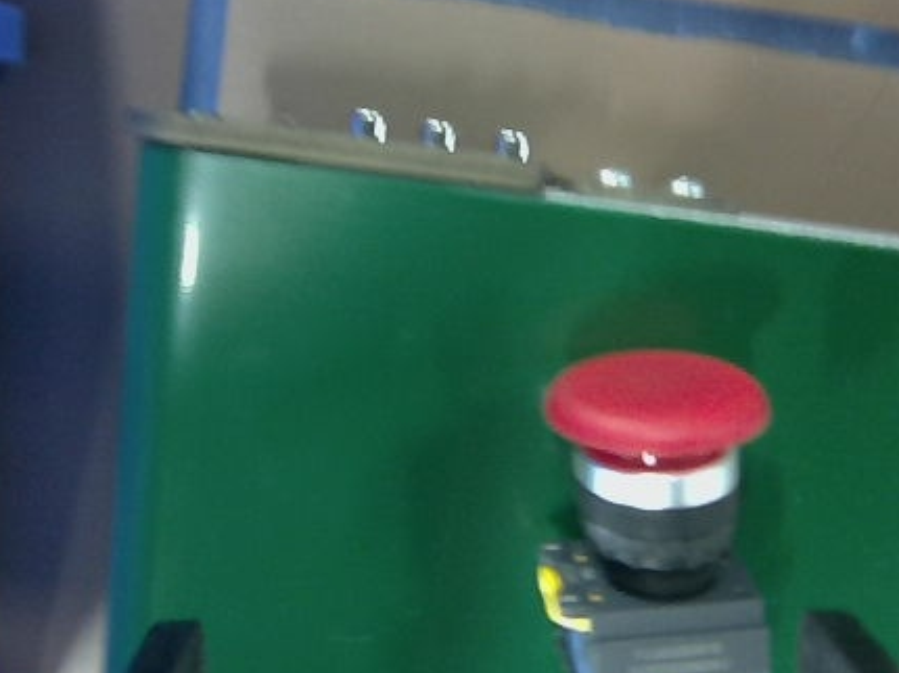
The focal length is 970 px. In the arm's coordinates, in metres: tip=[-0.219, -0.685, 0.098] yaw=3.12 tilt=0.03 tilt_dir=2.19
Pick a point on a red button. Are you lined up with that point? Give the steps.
Red button: at (678, 408)
Going straight down, the gripper lands at: (476, 549)
Error right in the picture ≈ 0.037 m
Error up in the picture ≈ 0.032 m
Picture right, in the arm's axes = (cos(yaw), sin(yaw)) = (cos(3.12), sin(3.12)) = (-1.000, 0.022)
Picture up, in the arm's axes = (-sin(yaw), cos(yaw)) = (-0.022, -1.000)
Move = error right × picture right + error up × picture up = 0.037 × (-1.000, 0.022) + 0.032 × (-0.022, -1.000) = (-0.038, -0.031) m
New position = tip + move = (-0.219, -0.685) + (-0.038, -0.031) = (-0.257, -0.716) m
Distance to move = √((-0.038)² + (-0.031)²) = 0.049 m
Lined up (within 0.02 m)? 0.049 ≥ 0.02, so no
